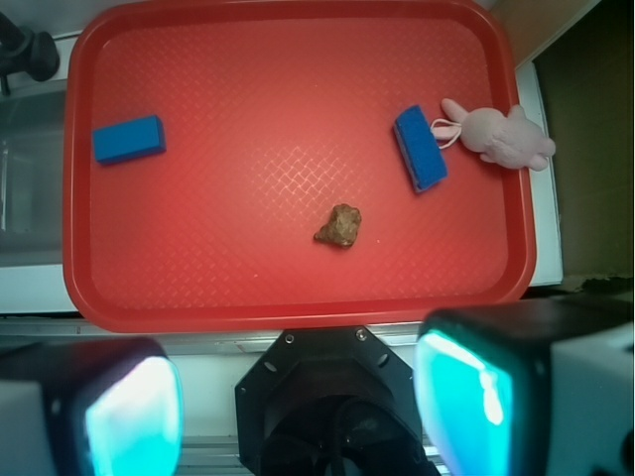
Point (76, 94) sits 29.1 centimetres from the camera.
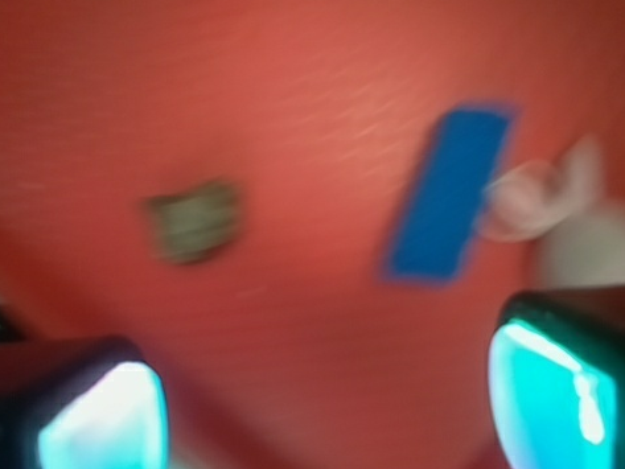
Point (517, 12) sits 18.1 centimetres from the camera.
